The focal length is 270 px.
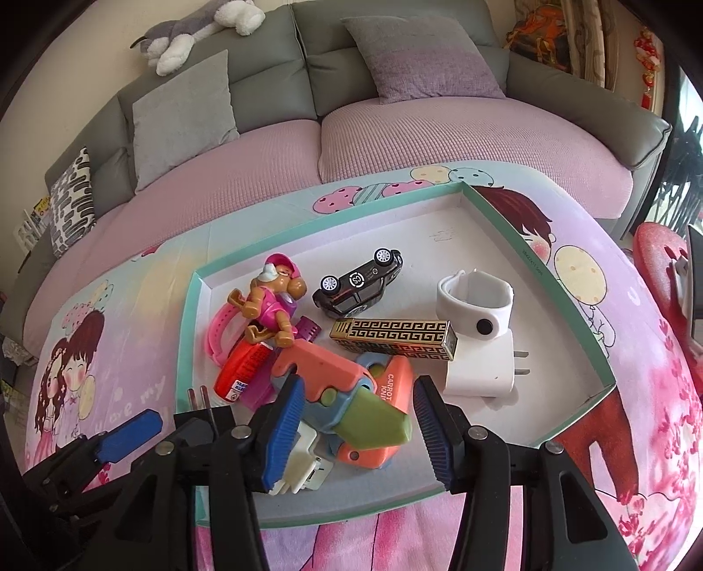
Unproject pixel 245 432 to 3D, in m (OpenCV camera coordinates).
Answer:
(-0.036, 0.040, 0.077)

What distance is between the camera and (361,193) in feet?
0.983

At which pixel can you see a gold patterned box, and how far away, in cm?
[391, 336], 15.0 cm

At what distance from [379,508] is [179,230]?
48.1cm

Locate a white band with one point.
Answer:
(475,303)

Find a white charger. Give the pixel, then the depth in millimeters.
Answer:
(479, 369), 138 millimeters

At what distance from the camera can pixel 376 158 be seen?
0.390 m

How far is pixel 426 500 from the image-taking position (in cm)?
12.7

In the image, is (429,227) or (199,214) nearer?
(429,227)

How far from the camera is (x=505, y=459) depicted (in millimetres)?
60

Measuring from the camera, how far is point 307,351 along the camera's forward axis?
0.162 m

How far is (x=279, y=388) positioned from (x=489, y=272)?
183 millimetres

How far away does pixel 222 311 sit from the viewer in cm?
21.7

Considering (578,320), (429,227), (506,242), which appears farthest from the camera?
(429,227)

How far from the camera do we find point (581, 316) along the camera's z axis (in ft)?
0.449

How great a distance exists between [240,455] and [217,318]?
0.574 feet

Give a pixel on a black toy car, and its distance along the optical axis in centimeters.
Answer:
(360, 286), 18.5 centimeters

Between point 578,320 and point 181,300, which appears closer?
point 578,320

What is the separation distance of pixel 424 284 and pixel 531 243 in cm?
11.6

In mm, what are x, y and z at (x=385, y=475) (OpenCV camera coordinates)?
(18, 99, 140)

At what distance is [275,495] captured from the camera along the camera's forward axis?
5.58 inches
